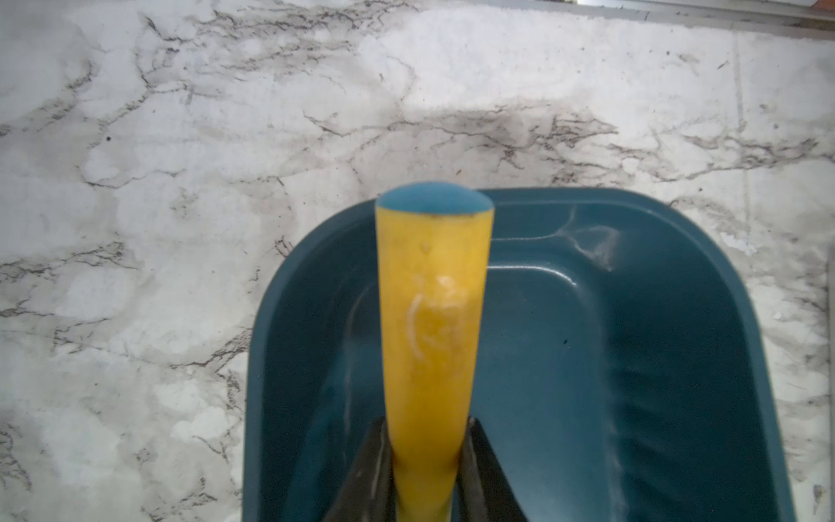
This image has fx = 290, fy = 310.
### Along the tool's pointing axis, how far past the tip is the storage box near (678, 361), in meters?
about 0.026 m

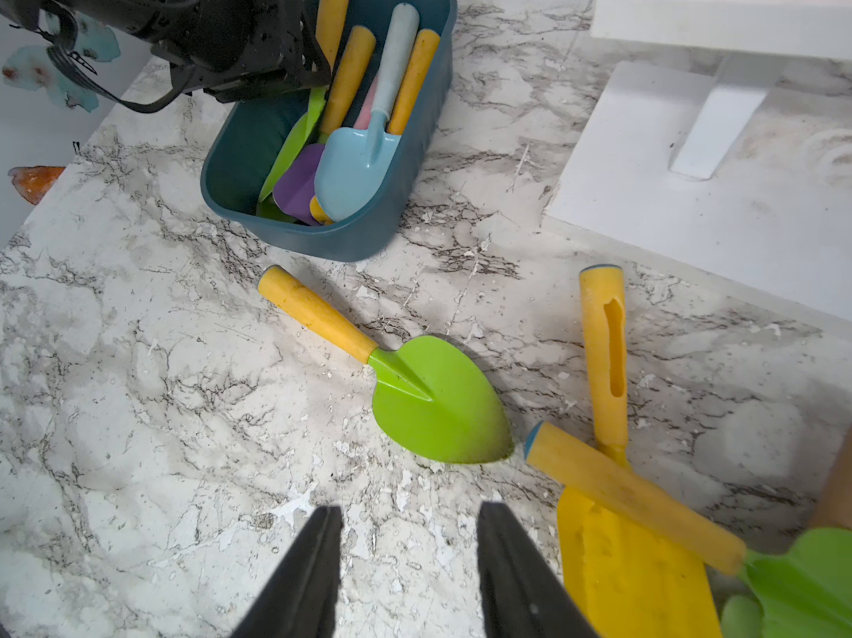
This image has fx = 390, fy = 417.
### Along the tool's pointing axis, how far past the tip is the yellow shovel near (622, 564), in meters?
about 0.067 m

